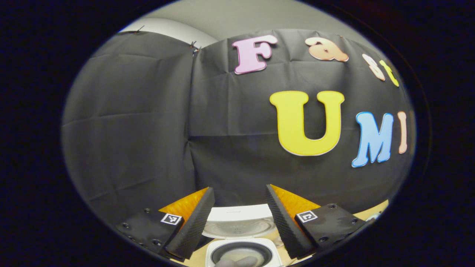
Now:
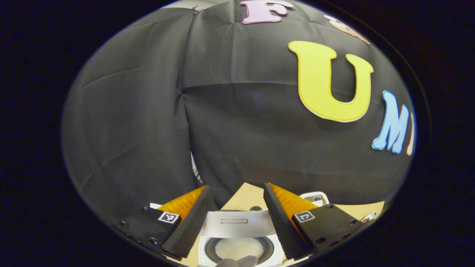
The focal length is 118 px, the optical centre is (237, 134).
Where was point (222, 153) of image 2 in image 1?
[224, 189]
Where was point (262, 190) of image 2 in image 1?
hidden
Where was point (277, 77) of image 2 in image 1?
[262, 129]
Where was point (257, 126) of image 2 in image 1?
[250, 167]
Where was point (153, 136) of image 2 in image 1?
[164, 174]
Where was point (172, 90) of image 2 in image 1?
[181, 137]
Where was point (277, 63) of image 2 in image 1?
[261, 117]
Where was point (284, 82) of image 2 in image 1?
[268, 132]
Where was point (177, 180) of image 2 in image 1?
hidden
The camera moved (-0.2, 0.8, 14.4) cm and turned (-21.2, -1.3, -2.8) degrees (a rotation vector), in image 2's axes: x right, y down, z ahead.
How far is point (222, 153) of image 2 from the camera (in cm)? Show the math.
Same point in image 1: (224, 189)
Lens distortion: too large to triangulate
Depth ≈ 60.4 cm
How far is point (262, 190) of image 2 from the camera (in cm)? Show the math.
Same point in image 1: hidden, so can't triangulate
Depth ≈ 57.9 cm
